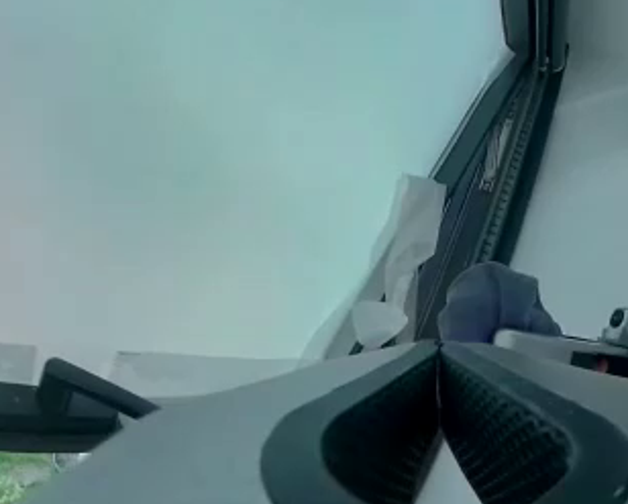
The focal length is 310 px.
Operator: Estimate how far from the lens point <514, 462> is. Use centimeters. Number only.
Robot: 6.5
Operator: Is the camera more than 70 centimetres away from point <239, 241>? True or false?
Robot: false
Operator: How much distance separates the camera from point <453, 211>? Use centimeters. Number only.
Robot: 48.0
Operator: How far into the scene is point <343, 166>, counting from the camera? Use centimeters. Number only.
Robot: 36.6
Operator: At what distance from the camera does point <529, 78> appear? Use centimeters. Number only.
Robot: 42.0
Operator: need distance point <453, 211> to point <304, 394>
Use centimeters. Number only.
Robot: 47.2
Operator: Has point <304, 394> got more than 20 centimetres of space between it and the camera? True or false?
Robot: false
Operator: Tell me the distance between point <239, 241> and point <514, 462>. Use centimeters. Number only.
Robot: 29.6
